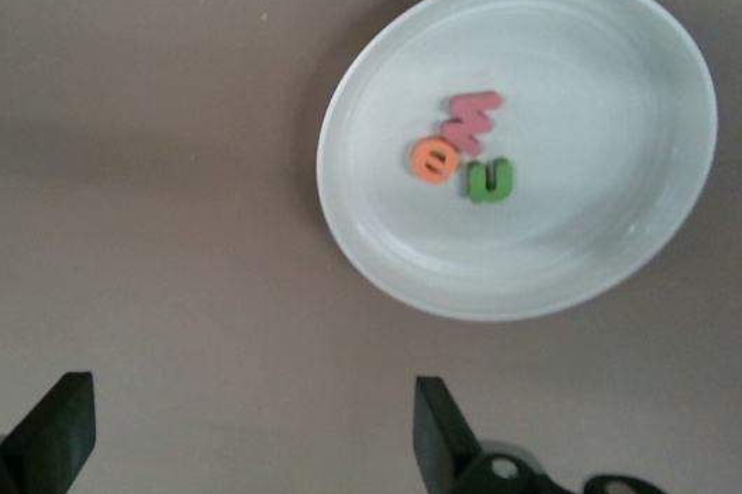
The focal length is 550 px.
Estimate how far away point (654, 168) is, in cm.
28.8
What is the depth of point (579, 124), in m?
0.290
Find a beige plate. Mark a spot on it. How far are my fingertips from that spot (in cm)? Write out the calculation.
Where the fingertips would meet: at (259, 387), depth ≈ 16.4 cm
Beige plate: at (600, 76), depth ≈ 27.6 cm
Forward = object depth - fingertip depth = 27.6 - 16.4 = 11.2 cm
Right of the fingertips ≈ 16.6 cm
Down from the fingertips ≈ -11.7 cm
Straight-line distance = √(forward² + right² + down²) = √(11.2² + 16.6² + (-11.7)²) = 23.2 cm
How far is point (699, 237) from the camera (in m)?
0.317
